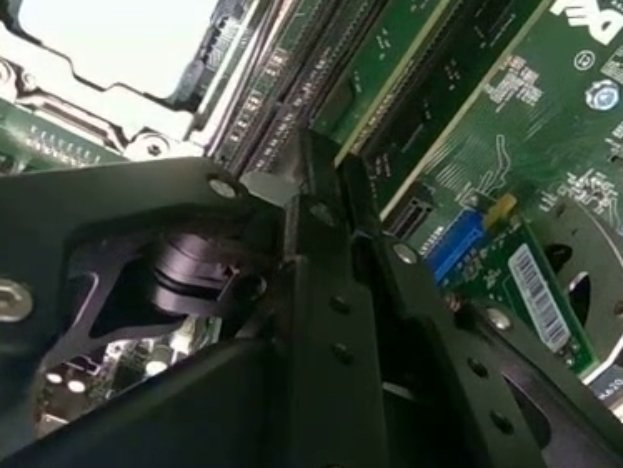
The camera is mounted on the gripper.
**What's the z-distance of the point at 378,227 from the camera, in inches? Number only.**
5

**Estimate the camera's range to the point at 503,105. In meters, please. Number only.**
0.18

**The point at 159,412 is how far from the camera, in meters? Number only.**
0.07

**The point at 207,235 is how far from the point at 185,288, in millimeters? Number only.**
10

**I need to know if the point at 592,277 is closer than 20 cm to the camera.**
yep

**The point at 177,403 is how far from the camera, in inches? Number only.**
3

